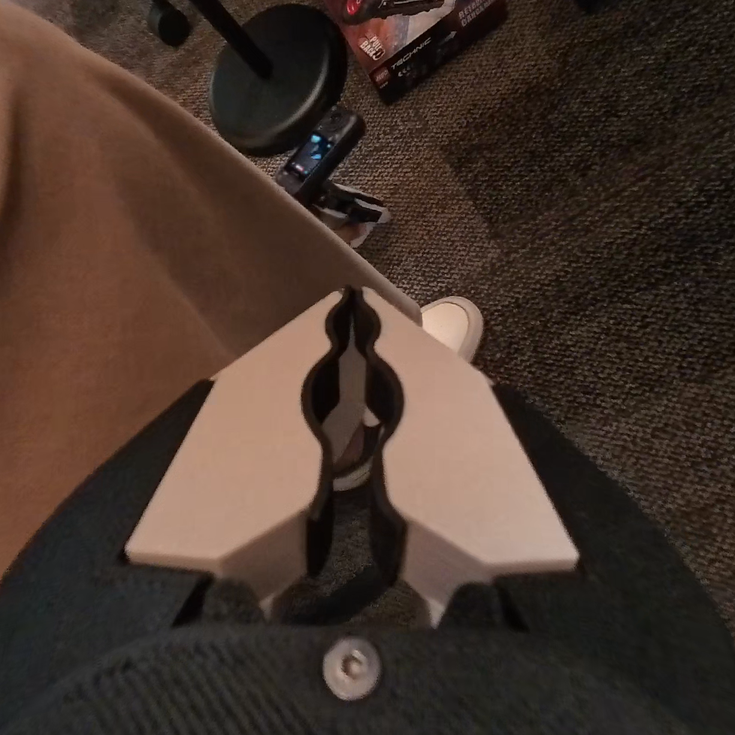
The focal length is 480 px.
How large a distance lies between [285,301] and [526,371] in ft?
1.352

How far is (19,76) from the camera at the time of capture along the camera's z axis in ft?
0.461

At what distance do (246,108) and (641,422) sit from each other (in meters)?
0.704

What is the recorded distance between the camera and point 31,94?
0.142m

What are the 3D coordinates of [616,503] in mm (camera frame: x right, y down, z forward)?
(37, 20, 74)

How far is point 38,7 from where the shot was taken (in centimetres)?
102.1

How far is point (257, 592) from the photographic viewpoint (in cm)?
7.2

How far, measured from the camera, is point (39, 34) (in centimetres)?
14.7

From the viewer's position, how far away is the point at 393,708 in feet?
0.163

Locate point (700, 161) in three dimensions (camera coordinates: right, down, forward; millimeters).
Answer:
(366, -229, 524)

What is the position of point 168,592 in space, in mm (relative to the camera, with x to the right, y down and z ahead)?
(-25, 28, 62)

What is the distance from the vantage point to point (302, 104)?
2.278ft

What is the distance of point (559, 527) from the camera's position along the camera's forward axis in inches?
2.78

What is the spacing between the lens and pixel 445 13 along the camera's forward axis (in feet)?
1.880

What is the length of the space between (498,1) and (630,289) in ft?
1.313
